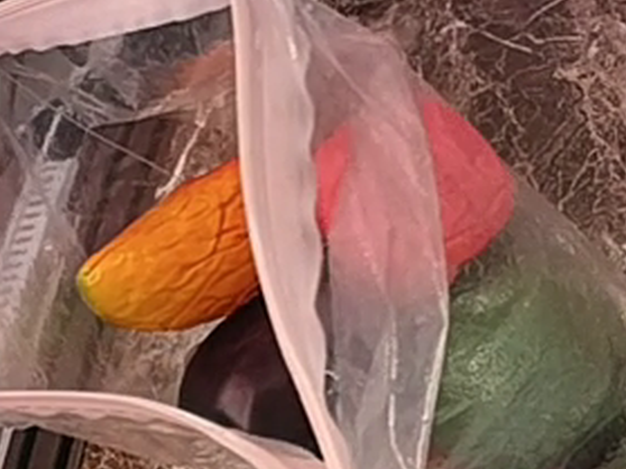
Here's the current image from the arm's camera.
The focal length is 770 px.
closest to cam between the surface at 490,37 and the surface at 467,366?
surface at 467,366
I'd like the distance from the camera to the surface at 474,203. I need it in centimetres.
21.7
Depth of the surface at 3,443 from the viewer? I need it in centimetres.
44.3
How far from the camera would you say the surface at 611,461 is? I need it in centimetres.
25.0
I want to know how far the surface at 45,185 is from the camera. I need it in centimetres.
21.8
